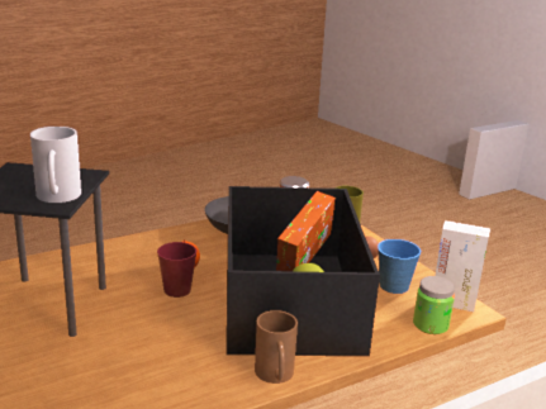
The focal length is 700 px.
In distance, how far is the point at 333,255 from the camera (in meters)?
1.602

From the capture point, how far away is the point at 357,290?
1207 mm

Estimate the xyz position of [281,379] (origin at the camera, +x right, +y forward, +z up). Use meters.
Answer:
(0.015, 1.141, -0.287)

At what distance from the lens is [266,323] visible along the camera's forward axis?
3.951 ft

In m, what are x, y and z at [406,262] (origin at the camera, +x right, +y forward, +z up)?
(0.271, 1.428, -0.119)

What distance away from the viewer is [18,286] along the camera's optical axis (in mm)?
1421

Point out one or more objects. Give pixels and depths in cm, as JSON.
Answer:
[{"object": "jar", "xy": [433, 305], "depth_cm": 130.9}, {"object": "mug", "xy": [275, 346], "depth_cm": 115.1}, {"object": "cup", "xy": [395, 267], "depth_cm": 143.6}, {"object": "box", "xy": [463, 261], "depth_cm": 138.6}]

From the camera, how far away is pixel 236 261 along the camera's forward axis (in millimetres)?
1559

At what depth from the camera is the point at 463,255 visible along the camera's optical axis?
1.381 meters

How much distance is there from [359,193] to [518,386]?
870 millimetres

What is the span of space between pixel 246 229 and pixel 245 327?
1.224 feet

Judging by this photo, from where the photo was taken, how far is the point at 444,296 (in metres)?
1.303

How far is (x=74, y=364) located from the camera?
1201mm

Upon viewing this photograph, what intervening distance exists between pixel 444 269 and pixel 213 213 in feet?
1.955
